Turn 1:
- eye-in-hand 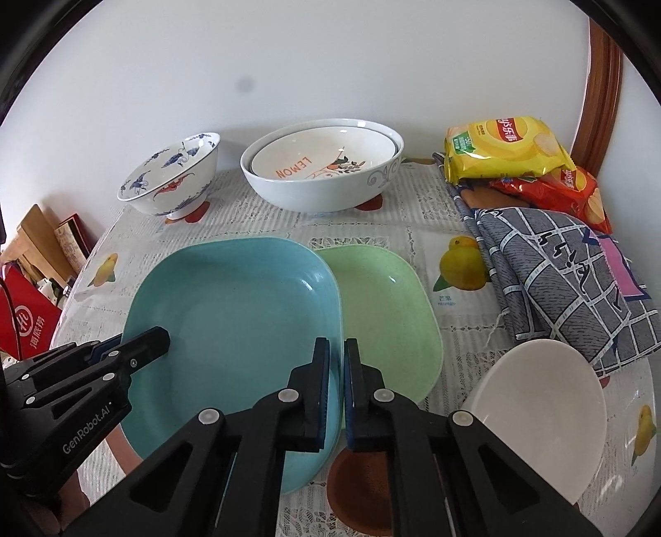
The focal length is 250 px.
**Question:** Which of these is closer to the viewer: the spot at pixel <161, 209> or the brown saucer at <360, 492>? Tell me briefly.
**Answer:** The brown saucer at <360, 492> is in front.

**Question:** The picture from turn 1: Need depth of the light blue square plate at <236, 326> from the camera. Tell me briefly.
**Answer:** About 16.4 cm from the camera.

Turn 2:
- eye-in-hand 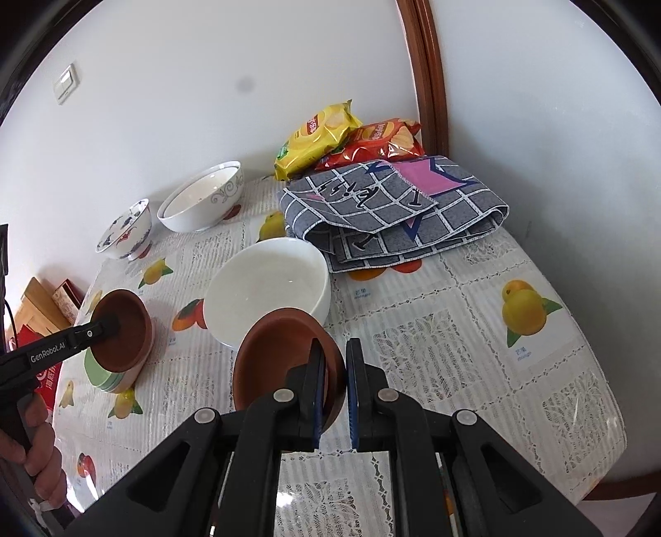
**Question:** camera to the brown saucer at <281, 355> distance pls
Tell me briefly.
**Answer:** It's about 11.9 cm away.

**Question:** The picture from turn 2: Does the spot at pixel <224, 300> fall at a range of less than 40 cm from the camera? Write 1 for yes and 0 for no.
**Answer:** 1

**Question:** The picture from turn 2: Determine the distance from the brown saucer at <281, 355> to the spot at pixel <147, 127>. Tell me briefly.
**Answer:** Roughly 62.7 cm in a straight line.

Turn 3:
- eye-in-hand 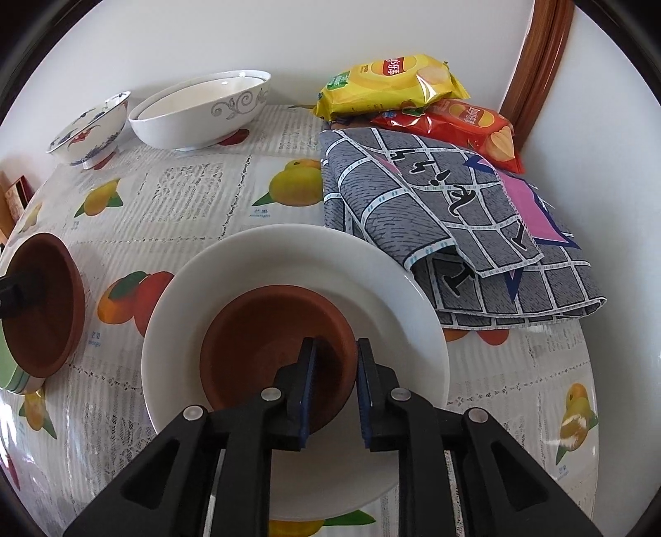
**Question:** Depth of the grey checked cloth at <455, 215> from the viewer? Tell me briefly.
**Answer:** I'd say 17.9 cm.

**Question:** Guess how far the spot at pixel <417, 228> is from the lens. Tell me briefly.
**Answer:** The camera is 10.9 cm from the spot at pixel <417, 228>.

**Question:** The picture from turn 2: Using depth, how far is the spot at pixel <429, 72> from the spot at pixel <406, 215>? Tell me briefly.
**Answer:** Roughly 42.8 cm.

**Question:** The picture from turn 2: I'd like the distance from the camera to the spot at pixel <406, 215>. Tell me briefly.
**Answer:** It's about 27.7 cm away.

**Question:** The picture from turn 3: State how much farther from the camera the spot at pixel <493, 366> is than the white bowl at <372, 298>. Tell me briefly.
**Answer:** Roughly 3.3 cm farther from the camera.

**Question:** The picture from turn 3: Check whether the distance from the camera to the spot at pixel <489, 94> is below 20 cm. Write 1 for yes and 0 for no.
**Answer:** 0

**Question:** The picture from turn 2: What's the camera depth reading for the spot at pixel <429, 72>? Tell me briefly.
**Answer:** Looks like 39.7 cm.

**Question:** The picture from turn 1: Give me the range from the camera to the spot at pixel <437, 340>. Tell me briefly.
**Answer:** About 16.0 cm.

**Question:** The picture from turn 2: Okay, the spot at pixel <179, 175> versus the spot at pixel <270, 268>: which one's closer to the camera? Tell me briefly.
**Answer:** The nearer one is the spot at pixel <270, 268>.

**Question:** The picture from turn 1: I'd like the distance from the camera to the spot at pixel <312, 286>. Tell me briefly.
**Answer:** The depth is 16.6 cm.

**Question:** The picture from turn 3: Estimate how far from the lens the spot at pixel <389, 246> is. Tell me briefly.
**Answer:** 11.3 cm, roughly.

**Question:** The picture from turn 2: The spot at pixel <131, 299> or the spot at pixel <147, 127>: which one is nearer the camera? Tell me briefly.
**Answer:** The spot at pixel <131, 299>, it seems.

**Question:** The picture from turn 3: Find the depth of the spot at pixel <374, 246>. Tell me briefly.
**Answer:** Close to 11.4 cm.

